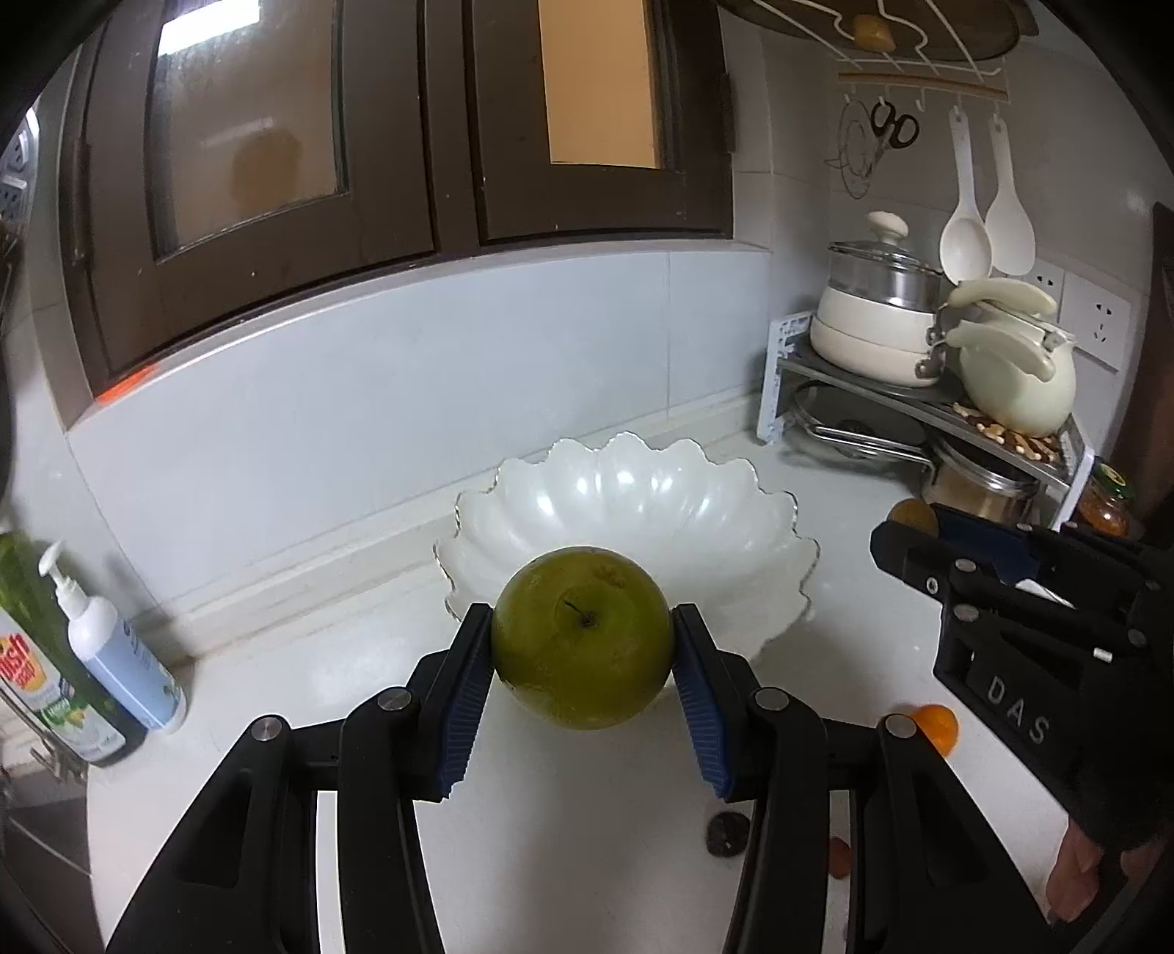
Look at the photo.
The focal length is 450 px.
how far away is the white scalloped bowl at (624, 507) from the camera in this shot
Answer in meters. 0.438 m
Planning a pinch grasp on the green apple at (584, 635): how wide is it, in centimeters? 4.3 cm
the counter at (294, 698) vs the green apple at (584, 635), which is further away The counter
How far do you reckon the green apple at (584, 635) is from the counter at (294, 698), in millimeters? 326 mm
